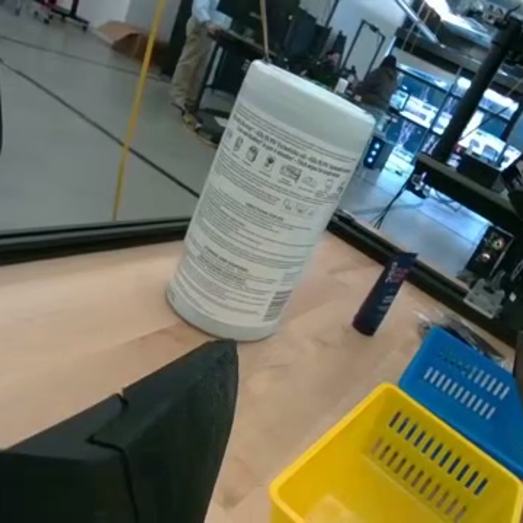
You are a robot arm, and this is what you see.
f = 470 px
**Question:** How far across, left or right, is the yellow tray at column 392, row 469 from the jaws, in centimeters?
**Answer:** 3.4 cm to the right or so.

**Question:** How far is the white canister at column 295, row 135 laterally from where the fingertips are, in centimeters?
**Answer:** Around 3.6 cm to the left.

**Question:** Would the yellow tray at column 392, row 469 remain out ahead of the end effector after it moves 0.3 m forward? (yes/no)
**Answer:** no

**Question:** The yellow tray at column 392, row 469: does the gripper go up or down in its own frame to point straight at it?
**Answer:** It's down in the gripper's frame.

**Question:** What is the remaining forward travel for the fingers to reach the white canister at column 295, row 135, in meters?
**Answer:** I'd say 0.244 m.

